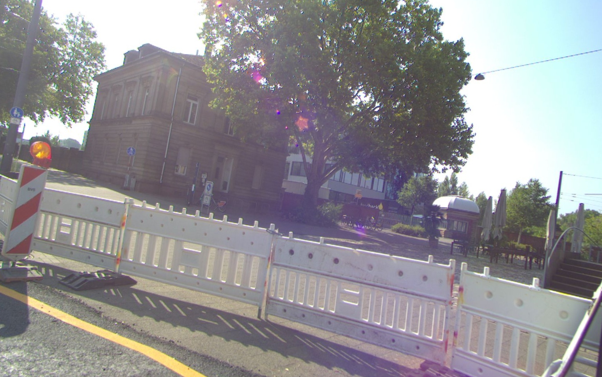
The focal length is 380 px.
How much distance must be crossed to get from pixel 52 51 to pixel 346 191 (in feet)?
142

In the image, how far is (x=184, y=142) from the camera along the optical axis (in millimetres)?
29633

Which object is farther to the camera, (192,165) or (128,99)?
(128,99)

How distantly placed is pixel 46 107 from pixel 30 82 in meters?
6.96

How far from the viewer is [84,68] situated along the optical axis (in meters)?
40.1

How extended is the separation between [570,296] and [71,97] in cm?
4881

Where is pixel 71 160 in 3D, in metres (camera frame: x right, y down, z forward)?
(-24.99, -2.96, 42.87)

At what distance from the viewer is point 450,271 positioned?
11.5 meters

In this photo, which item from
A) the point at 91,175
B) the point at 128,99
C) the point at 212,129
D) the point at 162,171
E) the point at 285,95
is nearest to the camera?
the point at 285,95

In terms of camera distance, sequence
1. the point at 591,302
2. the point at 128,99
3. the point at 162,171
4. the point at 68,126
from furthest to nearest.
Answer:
the point at 68,126
the point at 128,99
the point at 162,171
the point at 591,302

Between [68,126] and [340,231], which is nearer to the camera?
[340,231]

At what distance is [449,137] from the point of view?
30.3 metres

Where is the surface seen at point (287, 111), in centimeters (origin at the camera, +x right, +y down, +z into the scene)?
(-75, -428, 2232)

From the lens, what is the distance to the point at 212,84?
30840 millimetres

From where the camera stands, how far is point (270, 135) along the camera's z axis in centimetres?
2235

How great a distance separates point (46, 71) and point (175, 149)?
756 inches

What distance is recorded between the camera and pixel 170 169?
29127 millimetres

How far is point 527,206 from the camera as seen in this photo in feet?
133

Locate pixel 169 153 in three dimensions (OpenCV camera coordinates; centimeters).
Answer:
(-973, -248, 2899)

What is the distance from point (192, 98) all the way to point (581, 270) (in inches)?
1205

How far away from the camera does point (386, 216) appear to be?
44.6 m

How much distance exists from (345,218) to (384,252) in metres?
18.2

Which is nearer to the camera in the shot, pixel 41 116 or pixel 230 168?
pixel 230 168
